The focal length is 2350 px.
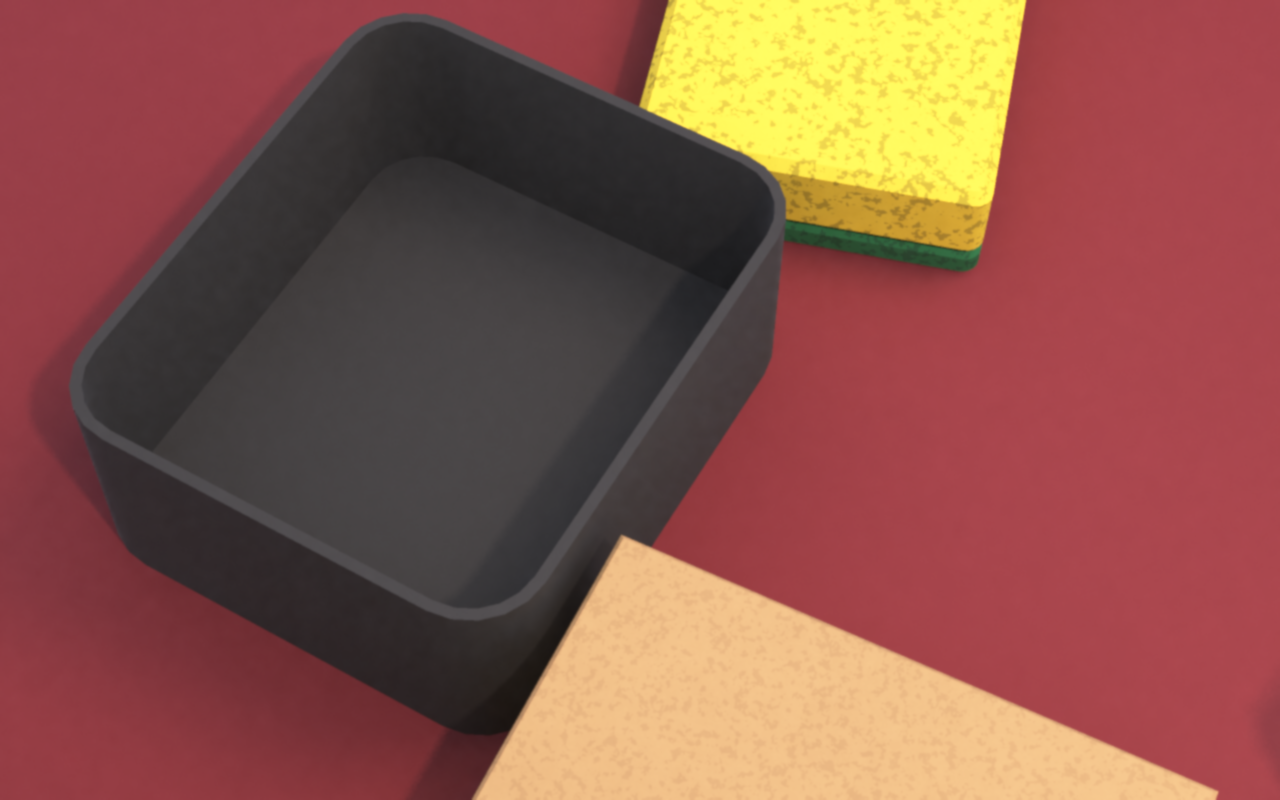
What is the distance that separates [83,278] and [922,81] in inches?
6.64

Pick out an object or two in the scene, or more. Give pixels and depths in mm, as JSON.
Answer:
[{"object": "tray", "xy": [434, 362], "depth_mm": 446}]

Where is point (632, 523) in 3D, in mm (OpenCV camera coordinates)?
(-1, 22, 409)

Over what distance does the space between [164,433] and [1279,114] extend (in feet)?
0.772

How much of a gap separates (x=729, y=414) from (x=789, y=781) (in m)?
0.095

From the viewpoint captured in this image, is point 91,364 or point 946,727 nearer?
point 946,727

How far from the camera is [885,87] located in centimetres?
45.7

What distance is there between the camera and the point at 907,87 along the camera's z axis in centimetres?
45.7

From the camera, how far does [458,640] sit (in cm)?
37.8

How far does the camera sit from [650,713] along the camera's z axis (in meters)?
0.368

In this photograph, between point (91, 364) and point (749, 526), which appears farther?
point (749, 526)

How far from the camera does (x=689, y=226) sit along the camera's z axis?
446 millimetres

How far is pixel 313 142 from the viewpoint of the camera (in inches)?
17.28

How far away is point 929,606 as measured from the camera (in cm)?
42.2

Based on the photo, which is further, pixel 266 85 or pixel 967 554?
pixel 266 85

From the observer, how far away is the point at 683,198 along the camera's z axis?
440 millimetres

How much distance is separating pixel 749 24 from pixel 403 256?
0.271ft

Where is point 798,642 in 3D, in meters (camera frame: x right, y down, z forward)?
(0.025, 0.039, 0.375)
